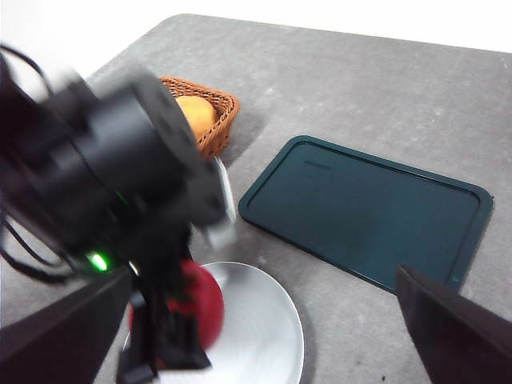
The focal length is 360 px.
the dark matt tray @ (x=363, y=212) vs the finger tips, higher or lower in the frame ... higher
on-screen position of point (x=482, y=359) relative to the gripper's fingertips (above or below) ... below
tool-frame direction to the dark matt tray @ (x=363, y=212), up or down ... down
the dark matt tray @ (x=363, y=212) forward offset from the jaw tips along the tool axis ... 28.4 centimetres
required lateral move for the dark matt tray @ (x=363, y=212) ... right
